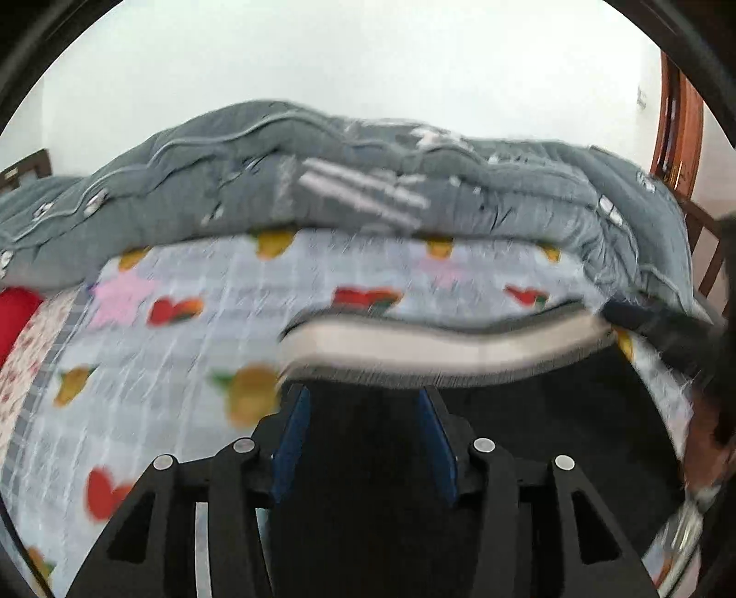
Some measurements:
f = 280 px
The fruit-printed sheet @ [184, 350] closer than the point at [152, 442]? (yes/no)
No.

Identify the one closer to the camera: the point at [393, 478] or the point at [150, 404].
point at [393, 478]

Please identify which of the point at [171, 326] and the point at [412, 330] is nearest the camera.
point at [412, 330]

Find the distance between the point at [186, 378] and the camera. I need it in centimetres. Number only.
21.8

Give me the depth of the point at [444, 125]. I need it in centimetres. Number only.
54.1

